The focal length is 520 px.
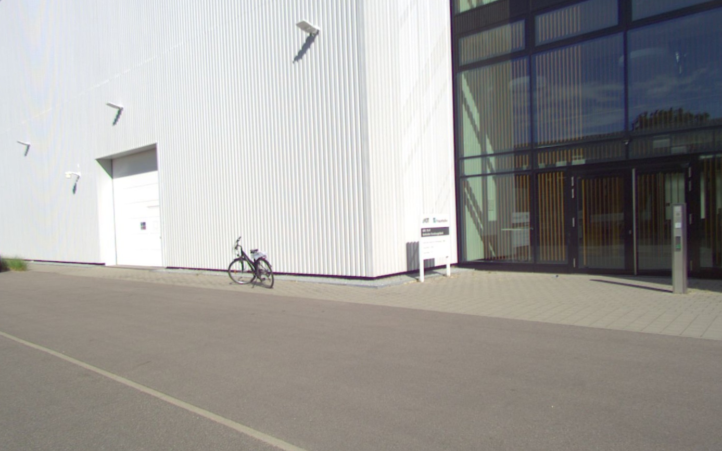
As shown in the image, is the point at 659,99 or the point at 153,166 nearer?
the point at 659,99

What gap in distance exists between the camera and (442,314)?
25.8 ft

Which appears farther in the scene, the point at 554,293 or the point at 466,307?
the point at 554,293

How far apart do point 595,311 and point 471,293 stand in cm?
259

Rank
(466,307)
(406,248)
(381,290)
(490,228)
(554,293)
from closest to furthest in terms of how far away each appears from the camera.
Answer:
(466,307)
(554,293)
(381,290)
(406,248)
(490,228)

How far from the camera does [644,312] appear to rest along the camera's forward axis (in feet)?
25.0

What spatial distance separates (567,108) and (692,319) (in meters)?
6.89

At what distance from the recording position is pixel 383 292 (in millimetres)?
10500

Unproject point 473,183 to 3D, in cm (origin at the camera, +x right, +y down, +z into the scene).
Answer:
(316, -113, 1492)

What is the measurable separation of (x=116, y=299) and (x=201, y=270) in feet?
16.3

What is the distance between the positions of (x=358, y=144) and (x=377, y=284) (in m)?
3.14

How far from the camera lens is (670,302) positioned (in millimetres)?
8390

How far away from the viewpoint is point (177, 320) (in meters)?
8.41

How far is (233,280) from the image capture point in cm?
1227

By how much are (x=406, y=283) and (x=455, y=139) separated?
16.0ft

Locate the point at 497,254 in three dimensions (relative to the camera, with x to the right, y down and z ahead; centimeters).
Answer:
(428, 89, 1668)

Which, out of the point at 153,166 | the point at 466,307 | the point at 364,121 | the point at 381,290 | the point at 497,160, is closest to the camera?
the point at 466,307

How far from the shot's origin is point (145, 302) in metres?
10.7

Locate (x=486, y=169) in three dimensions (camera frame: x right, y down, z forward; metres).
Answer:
(3.80, -1.67, 16.19)

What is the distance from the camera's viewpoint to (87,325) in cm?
828

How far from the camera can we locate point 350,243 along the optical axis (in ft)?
39.9

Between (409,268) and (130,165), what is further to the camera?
(130,165)

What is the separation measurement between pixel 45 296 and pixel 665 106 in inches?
594
